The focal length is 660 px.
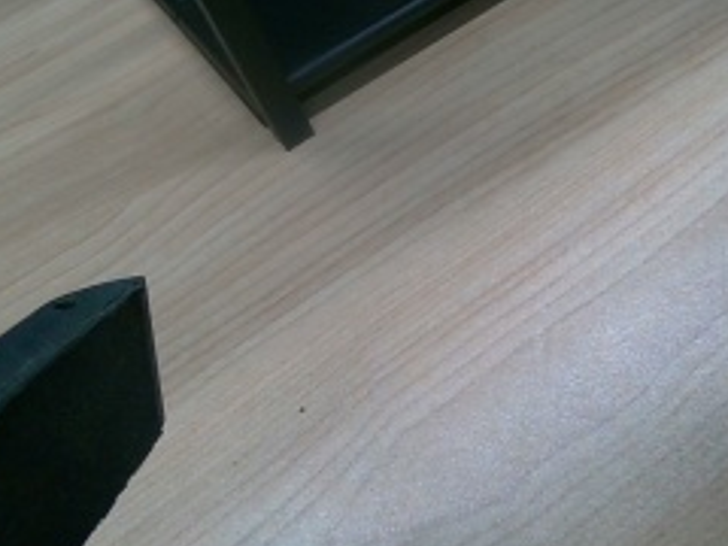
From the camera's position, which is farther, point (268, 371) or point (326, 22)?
point (326, 22)

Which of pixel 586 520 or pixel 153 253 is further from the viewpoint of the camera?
pixel 153 253

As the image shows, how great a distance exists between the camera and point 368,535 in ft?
0.348

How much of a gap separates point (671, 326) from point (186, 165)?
0.138m

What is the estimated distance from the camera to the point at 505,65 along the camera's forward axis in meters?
0.174

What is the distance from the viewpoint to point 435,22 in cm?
19.9

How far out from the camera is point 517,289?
0.127m

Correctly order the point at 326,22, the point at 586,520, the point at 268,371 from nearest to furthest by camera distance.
the point at 586,520 < the point at 268,371 < the point at 326,22

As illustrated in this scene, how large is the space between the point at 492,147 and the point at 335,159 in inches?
1.63

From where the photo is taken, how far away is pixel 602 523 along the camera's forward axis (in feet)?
0.311

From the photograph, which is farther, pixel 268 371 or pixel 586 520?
pixel 268 371

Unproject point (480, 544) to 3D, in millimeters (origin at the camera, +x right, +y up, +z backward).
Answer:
(18, -41, -99)

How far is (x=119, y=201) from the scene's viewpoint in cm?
19.1

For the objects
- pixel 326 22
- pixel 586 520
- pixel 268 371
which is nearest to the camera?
pixel 586 520

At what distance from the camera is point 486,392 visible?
0.376 ft

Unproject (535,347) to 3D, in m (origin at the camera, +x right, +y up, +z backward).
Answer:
(0.031, -0.013, -0.117)

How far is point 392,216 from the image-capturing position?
15.1cm

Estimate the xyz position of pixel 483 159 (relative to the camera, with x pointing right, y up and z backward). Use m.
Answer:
(0.028, 0.027, -0.153)

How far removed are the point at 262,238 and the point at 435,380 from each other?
0.062 metres

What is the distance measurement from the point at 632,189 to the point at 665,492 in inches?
2.50

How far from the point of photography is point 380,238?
148 mm

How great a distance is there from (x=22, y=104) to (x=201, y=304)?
155mm

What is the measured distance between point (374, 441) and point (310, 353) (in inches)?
0.98
